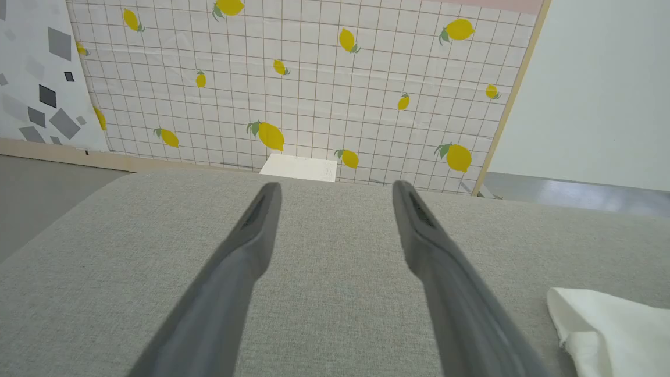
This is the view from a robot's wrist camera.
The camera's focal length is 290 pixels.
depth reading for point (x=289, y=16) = 27.8 inches
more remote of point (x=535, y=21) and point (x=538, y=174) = Point (x=538, y=174)
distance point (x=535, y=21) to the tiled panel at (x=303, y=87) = 24.3 inches
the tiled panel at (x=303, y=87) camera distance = 31.7 inches
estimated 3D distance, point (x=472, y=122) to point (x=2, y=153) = 66.5 inches
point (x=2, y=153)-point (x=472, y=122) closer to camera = Point (x=472, y=122)
